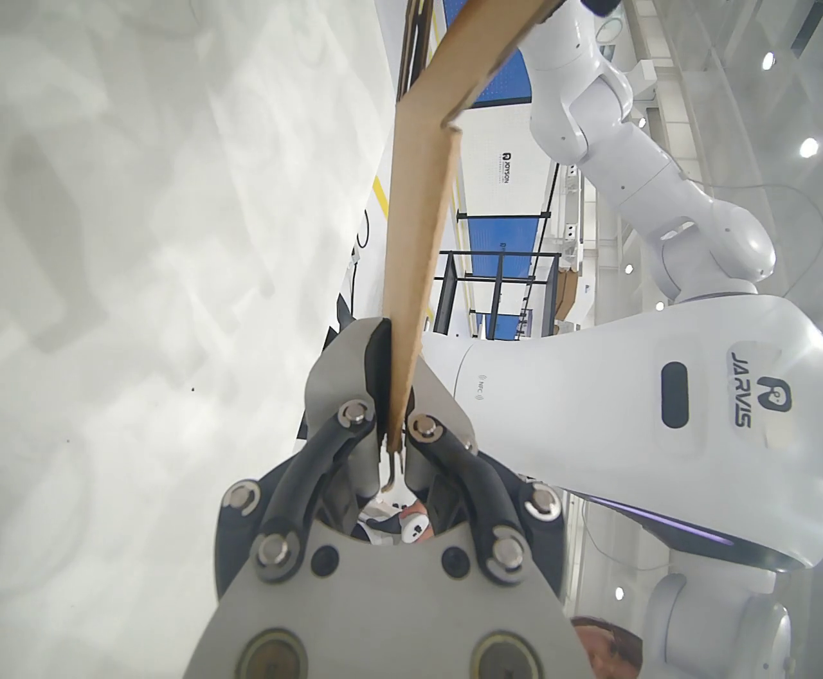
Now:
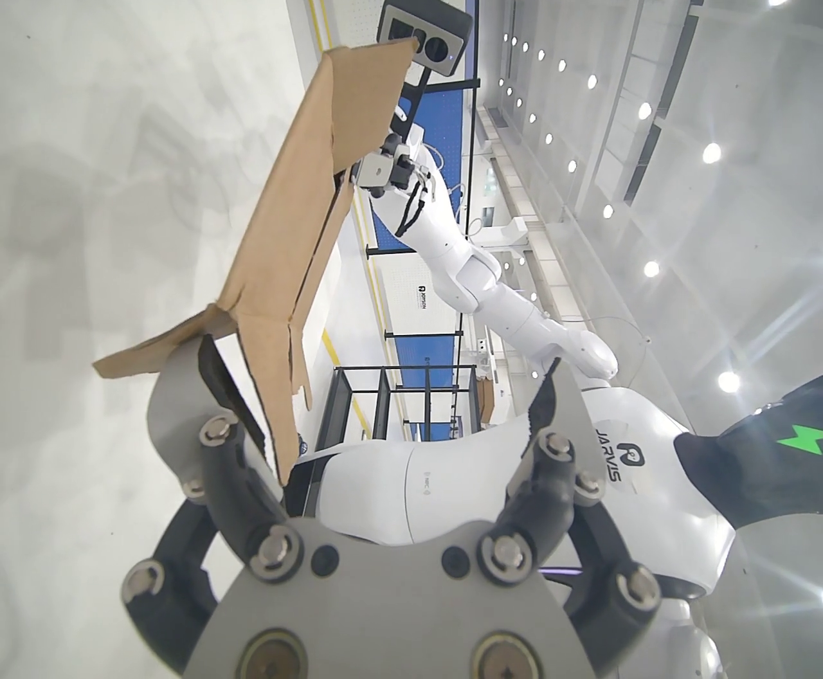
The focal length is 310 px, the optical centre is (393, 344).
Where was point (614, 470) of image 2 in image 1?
[745, 412]
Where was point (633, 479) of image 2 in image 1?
[767, 428]
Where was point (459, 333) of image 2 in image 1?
[545, 215]
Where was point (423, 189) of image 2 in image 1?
out of view
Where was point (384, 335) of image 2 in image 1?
[457, 216]
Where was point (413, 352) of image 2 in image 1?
[488, 235]
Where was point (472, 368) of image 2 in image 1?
[555, 256]
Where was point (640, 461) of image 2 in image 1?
[785, 406]
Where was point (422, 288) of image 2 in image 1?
[506, 155]
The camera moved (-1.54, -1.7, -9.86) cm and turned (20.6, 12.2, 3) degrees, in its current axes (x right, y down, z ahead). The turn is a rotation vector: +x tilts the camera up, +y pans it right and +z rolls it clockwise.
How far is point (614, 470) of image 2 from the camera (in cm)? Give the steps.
Match in image 1: (745, 412)
Lens distortion: too large to triangulate
Depth ≈ 37.9 cm
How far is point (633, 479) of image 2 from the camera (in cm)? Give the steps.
Match in image 1: (767, 428)
Lens distortion: too large to triangulate
Depth ≈ 36.9 cm
